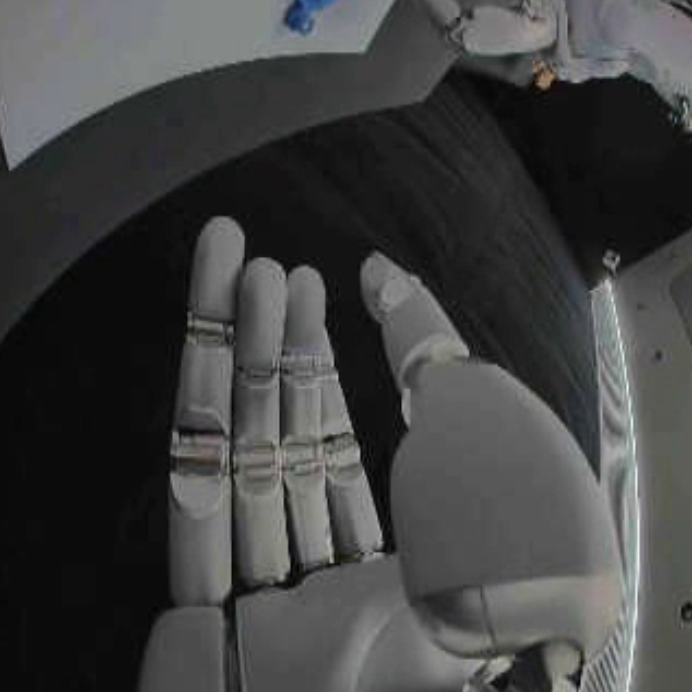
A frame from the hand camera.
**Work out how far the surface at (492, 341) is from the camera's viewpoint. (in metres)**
1.040

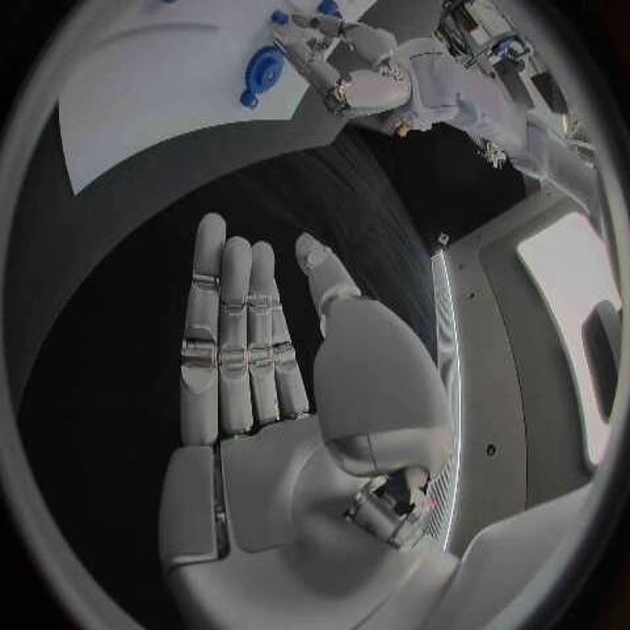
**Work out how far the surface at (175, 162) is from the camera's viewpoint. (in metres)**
0.165

